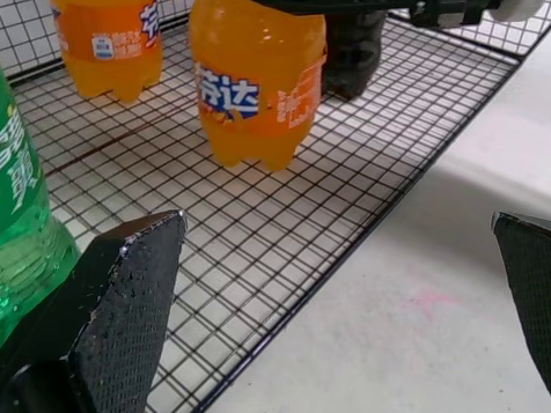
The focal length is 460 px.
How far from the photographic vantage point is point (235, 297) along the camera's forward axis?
0.201 metres

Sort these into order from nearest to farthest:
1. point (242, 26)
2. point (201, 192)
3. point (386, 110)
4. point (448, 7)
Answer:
point (448, 7) → point (242, 26) → point (201, 192) → point (386, 110)

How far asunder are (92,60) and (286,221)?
155 millimetres

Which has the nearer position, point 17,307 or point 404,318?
point 17,307

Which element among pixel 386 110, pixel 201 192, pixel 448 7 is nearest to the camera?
pixel 448 7

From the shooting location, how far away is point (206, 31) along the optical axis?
19.3 cm

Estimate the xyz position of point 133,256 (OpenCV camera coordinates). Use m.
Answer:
(-0.023, 0.008, 0.075)

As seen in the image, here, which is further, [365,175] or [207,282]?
[365,175]

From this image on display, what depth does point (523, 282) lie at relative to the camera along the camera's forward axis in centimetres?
9.0

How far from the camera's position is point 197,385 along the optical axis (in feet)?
0.568

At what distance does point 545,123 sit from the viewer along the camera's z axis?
305 millimetres

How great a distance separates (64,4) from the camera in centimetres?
25.3

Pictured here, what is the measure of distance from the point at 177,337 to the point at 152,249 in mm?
114

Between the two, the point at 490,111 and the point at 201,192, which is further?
the point at 490,111

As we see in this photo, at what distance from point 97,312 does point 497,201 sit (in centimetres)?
23.7

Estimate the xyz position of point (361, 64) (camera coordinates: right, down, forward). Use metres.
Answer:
(0.057, -0.095, 0.297)

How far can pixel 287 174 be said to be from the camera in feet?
0.854

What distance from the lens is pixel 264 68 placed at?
0.196m

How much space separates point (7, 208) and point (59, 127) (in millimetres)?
166

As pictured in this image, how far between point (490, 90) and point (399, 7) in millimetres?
222

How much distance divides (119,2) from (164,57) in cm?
9.5

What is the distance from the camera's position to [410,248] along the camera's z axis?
22.3 cm

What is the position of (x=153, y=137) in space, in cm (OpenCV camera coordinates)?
(-7.4, -4.3, 28.1)
